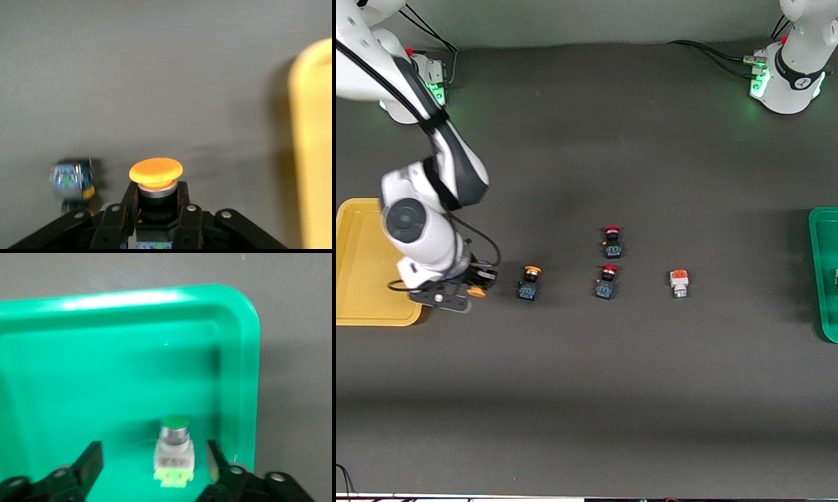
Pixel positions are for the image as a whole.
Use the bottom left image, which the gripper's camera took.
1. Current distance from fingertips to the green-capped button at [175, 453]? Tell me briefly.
Approximately 1.2 inches.
